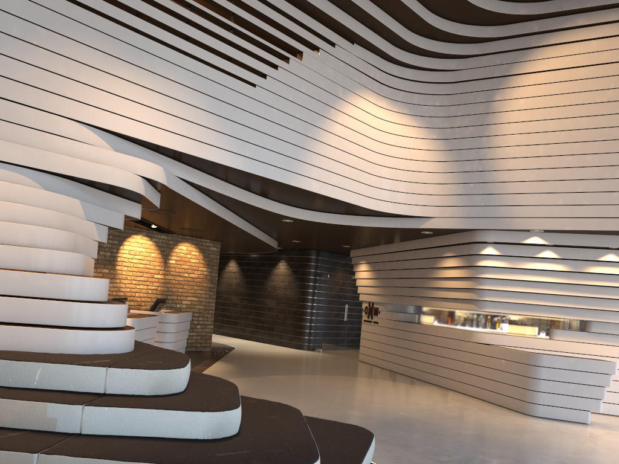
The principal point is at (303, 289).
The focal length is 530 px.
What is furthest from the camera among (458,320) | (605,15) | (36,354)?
(458,320)

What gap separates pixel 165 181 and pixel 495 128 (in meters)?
5.15

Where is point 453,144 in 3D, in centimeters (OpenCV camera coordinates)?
(238, -230, 845)

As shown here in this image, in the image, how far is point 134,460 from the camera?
2647 mm

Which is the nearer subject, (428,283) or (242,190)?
(242,190)

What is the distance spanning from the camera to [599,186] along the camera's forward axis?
291 inches

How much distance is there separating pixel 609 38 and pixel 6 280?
8.08m

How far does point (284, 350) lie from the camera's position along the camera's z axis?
13683 millimetres

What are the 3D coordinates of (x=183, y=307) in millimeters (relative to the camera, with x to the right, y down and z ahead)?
(-2664, 391, 11846)

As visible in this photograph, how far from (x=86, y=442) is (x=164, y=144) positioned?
144 inches

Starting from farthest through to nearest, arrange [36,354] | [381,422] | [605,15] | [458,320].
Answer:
[458,320], [605,15], [381,422], [36,354]

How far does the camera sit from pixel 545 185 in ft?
25.4

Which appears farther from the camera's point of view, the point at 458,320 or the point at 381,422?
the point at 458,320

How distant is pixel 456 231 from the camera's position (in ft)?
28.6

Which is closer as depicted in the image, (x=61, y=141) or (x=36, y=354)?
(x=36, y=354)

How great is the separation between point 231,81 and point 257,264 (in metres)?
9.54

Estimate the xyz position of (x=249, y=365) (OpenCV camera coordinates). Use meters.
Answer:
(-1.03, 1.48, 10.33)

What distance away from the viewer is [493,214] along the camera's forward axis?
8.09 metres

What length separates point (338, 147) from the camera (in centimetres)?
768

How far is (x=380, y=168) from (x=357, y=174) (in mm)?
568

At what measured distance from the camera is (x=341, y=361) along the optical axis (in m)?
12.4

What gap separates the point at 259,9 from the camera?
257 inches

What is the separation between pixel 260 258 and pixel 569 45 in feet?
31.9
